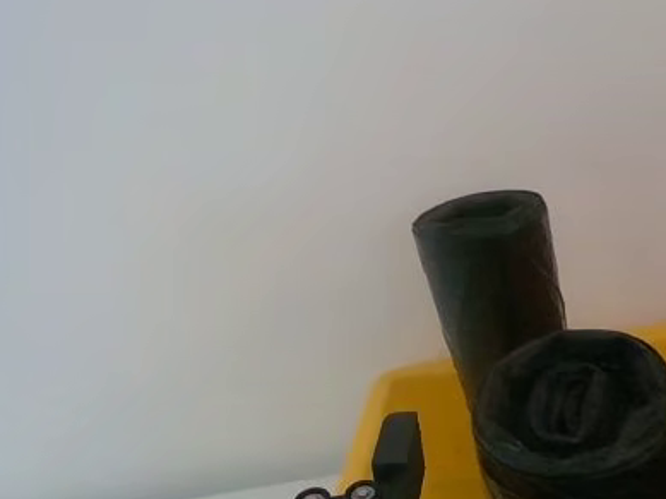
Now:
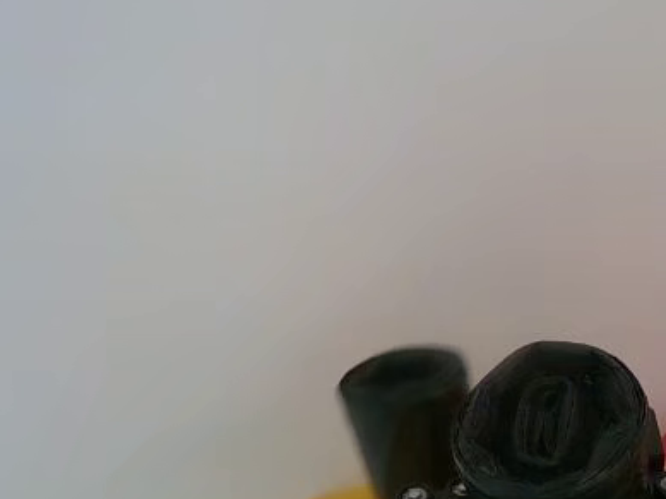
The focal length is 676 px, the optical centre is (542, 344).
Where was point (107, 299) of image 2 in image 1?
[189, 160]
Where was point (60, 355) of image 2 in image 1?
[148, 219]
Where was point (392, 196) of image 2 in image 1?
[469, 45]
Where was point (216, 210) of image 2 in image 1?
[291, 62]
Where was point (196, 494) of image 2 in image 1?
[277, 367]
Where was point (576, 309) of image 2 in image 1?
[660, 175]
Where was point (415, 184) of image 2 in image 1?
[492, 31]
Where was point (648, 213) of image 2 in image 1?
out of view
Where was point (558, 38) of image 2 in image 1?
out of view
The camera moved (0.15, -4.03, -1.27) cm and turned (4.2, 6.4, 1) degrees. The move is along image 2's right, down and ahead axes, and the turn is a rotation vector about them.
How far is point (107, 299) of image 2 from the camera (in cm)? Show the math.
Same point in image 1: (189, 160)
Lens distortion: small
Corrected for the turn = (189, 160) rotated by (-4.2, -6.4, -1) degrees = (91, 209)
Shift in y = 209 - 299 = -90 px
Pixels from centre = 209 - 344 = -135 px
Depth = (focal length × move down - pixels from centre × move ahead) / shift = (676 × (-4.03) - (-135) × (-1.27)) / (-90) = (-2724.28 - 171.45) / (-90) = -2895.73 / (-90) = 32.2 cm
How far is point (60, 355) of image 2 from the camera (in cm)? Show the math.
Same point in image 1: (148, 219)
Lens distortion: too large to triangulate
Depth by eye ≈ 32.3 cm
